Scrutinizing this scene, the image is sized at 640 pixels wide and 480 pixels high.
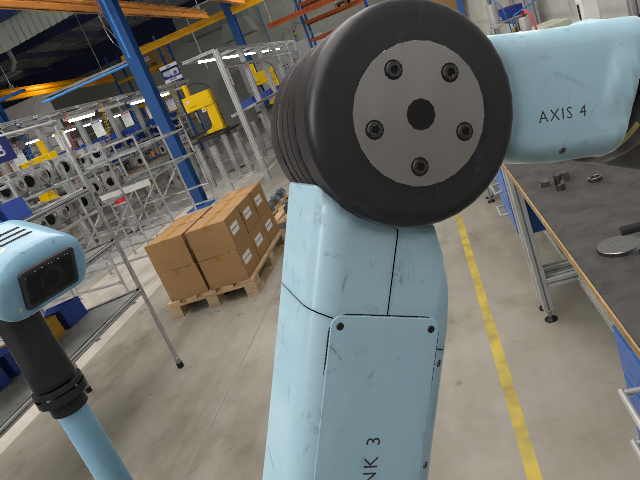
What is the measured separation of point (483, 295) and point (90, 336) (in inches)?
85.04

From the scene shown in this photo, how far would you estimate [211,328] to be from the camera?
411.9cm

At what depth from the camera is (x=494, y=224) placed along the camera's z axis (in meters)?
3.955

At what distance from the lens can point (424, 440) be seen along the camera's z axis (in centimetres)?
30.9

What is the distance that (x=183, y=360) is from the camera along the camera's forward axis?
376.8 centimetres

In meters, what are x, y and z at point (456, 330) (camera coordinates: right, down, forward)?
(0.706, 0.468, 2.845)

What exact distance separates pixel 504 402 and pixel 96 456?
195.8cm

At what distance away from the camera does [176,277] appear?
4488 millimetres

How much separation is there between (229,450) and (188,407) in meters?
0.620

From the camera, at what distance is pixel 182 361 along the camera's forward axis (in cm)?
375.9

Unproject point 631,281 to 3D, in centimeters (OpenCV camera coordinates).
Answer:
(63.8, 8.5, 112.7)

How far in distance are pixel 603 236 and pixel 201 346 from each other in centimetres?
305.2

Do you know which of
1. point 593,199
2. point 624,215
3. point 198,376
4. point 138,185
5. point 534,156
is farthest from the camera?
point 138,185

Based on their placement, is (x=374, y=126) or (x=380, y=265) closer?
(x=374, y=126)

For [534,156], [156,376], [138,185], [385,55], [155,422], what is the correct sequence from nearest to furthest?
[385,55], [534,156], [155,422], [156,376], [138,185]

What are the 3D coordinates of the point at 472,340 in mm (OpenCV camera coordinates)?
(751, 495, 2708)

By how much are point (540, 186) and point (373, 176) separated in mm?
1700

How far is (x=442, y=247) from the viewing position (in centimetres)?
391.8

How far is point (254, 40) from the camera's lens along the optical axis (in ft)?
80.564

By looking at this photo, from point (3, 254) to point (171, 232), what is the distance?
4.219m

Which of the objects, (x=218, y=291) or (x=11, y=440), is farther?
(x=218, y=291)

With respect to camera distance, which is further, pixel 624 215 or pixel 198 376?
pixel 198 376

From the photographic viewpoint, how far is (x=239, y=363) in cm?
341.3
